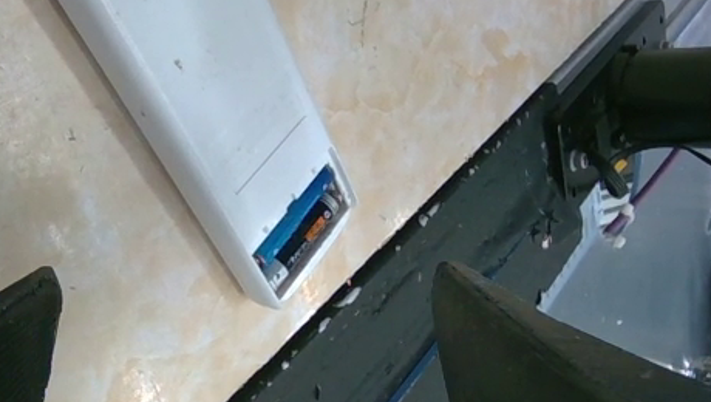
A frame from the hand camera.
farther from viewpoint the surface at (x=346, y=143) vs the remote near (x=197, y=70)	the surface at (x=346, y=143)
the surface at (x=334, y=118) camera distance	25.2 centimetres
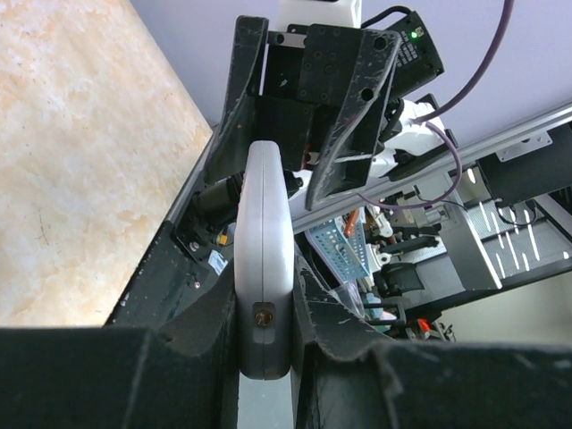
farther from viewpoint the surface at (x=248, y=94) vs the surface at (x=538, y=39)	the surface at (x=538, y=39)
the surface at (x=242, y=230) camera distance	10.7 centimetres
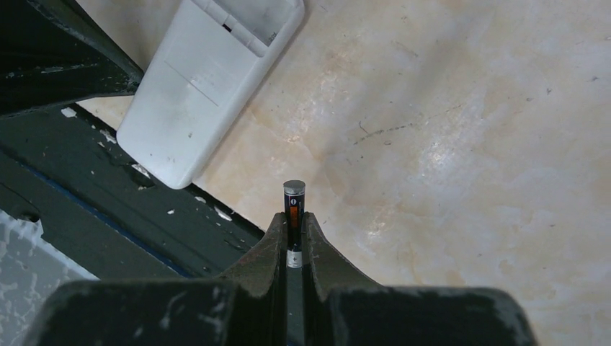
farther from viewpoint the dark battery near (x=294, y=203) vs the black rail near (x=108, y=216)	the black rail
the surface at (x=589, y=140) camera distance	15.0 centimetres
